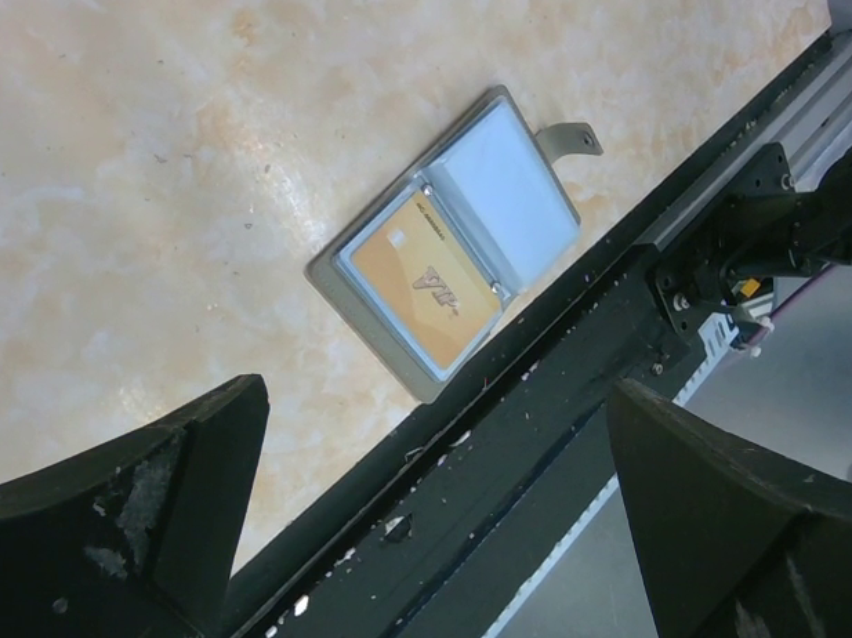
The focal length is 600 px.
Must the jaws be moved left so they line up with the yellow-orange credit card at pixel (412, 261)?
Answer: Yes.
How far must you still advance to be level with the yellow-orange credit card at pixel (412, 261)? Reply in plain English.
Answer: 14.4 centimetres or so.
